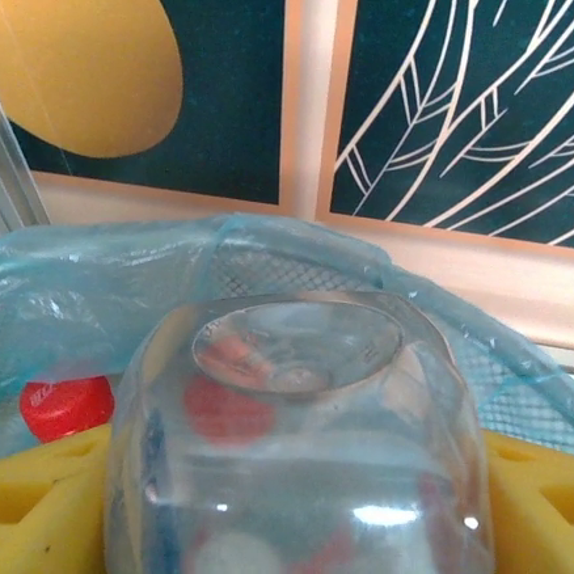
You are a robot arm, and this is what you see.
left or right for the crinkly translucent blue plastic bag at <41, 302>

Easy: left.

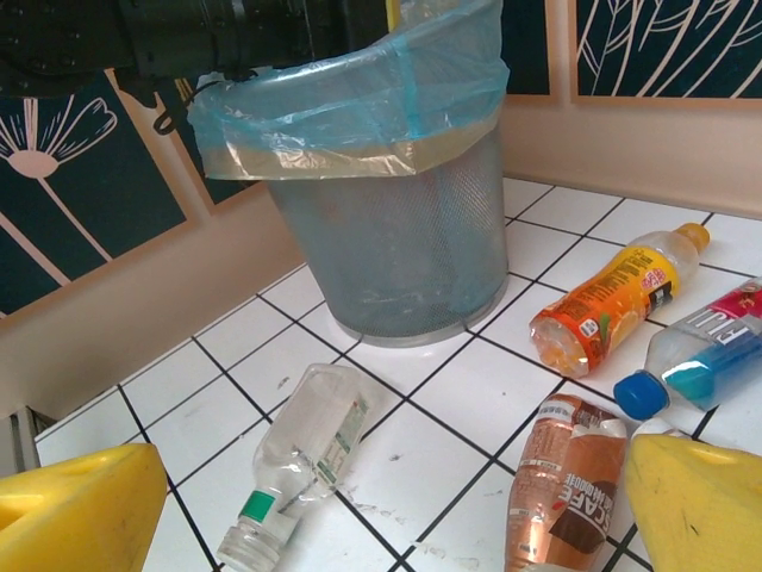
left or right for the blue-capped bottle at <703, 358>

Easy: right.

